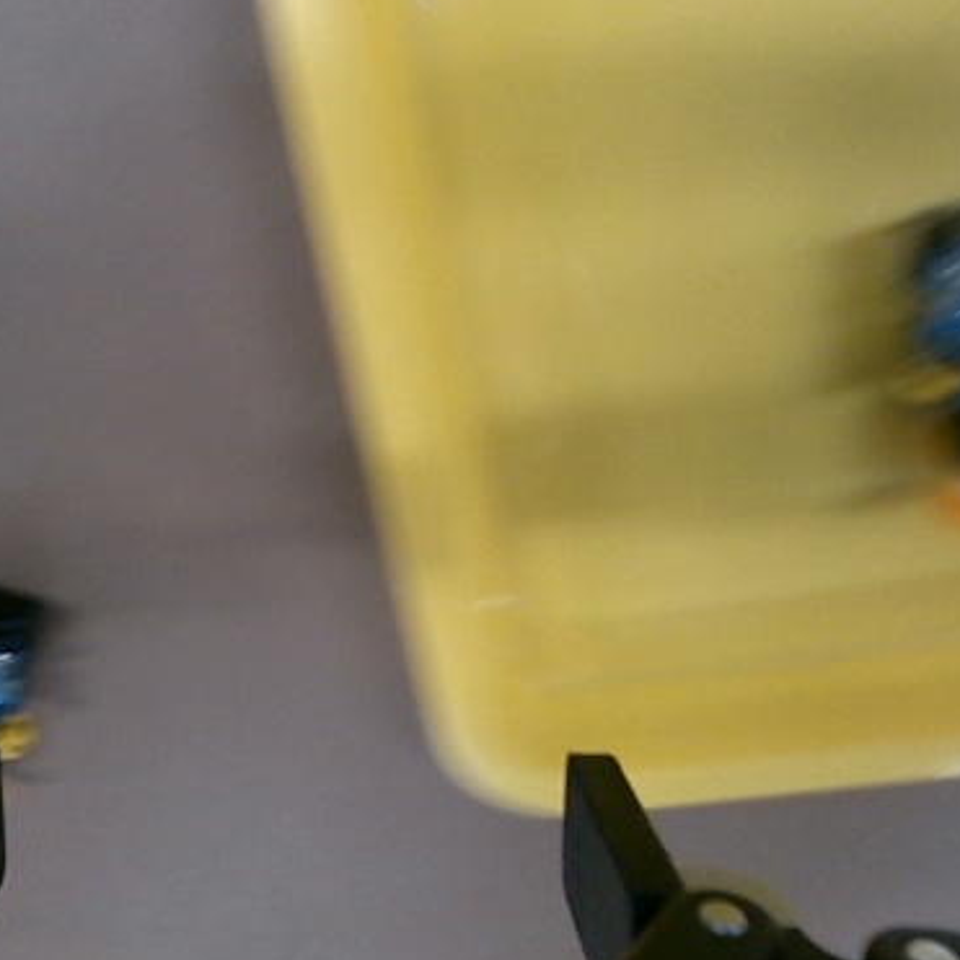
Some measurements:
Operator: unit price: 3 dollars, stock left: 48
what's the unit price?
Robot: 3 dollars
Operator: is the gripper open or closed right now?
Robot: it looks open
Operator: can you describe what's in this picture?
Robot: a blurry wrist-camera view of a yellow tray on a grey surface, with dark blue and yellow objects cut off at the left and right edges and black gripper parts at the bottom.
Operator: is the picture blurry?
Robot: yes, quite blurry
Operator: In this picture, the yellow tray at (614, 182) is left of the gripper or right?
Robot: right
